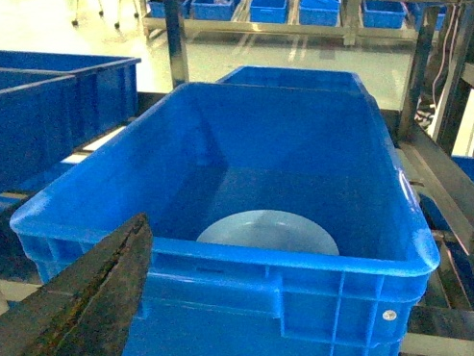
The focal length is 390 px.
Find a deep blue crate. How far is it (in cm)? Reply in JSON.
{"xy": [365, 271], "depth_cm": 24.9}
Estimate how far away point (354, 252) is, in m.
0.528
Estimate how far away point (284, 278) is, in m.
0.265
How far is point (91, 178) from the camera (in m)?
0.379
